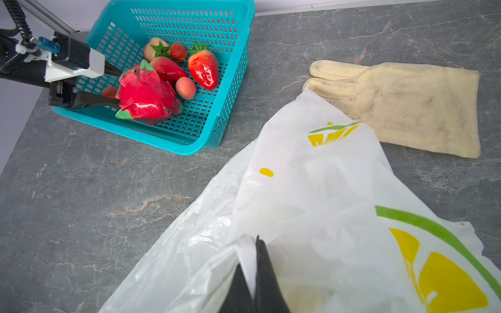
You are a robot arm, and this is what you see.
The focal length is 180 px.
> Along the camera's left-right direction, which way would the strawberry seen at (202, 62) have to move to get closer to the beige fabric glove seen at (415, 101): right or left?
right
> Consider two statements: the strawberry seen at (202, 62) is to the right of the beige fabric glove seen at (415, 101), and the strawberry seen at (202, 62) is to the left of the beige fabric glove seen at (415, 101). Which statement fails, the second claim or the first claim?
the first claim
